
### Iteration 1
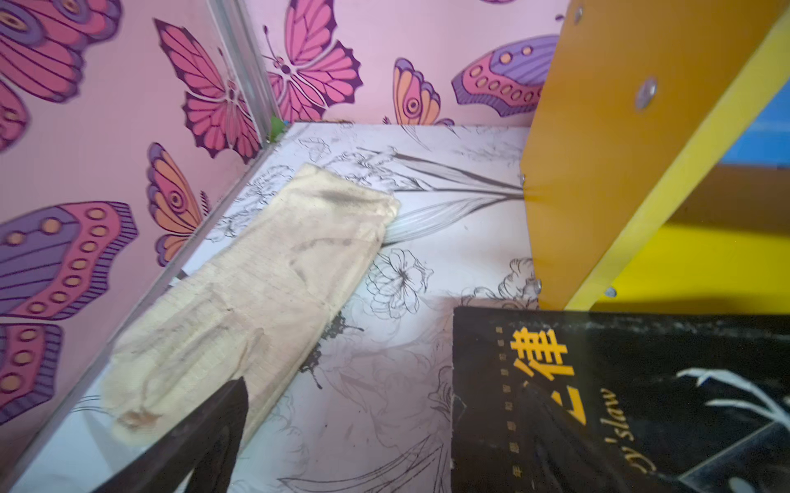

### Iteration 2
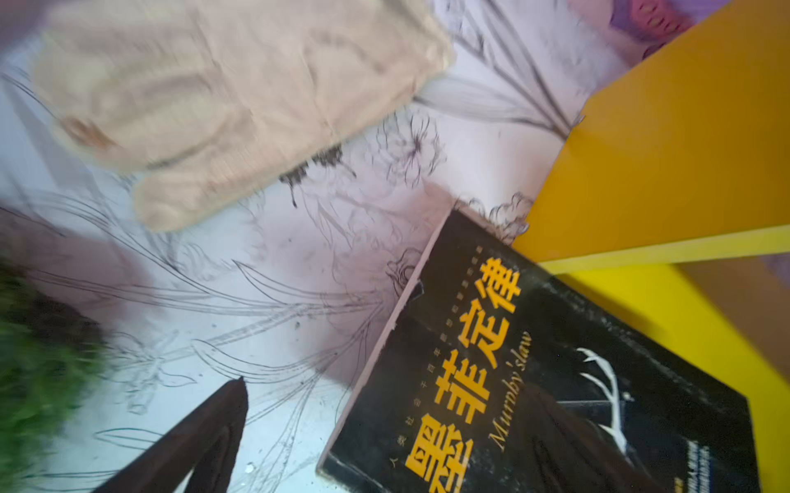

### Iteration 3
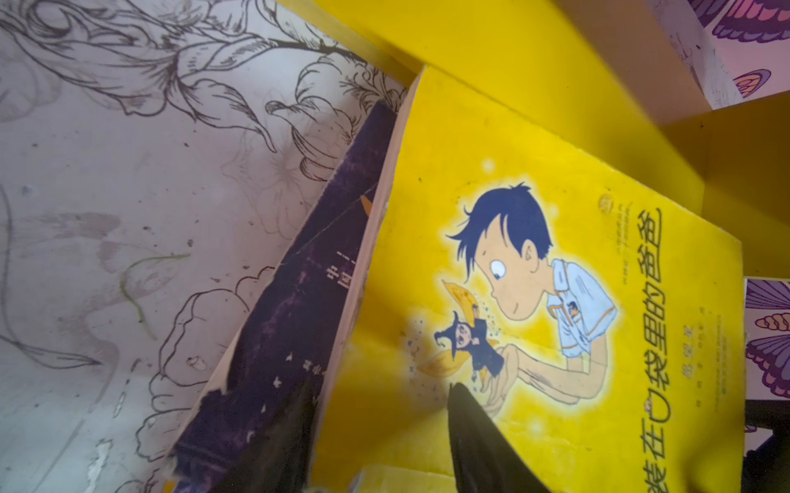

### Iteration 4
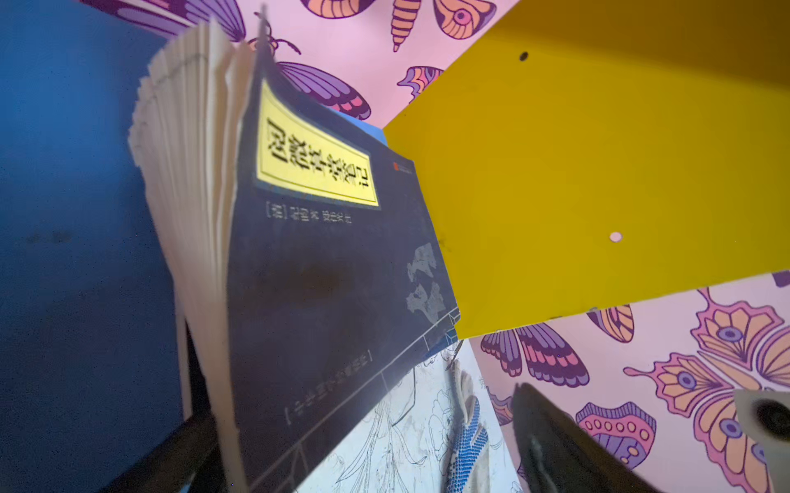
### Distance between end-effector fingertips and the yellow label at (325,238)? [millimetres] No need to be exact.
65 mm

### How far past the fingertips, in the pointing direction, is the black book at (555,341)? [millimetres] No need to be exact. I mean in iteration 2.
58 mm

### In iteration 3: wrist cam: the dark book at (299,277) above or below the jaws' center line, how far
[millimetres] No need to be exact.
Up 29 mm

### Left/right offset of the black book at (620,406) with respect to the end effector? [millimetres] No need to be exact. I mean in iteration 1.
Right 111 mm

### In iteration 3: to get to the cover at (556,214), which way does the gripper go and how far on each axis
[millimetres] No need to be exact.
Right 80 mm, up 43 mm, forward 53 mm

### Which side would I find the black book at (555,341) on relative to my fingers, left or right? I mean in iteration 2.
Right

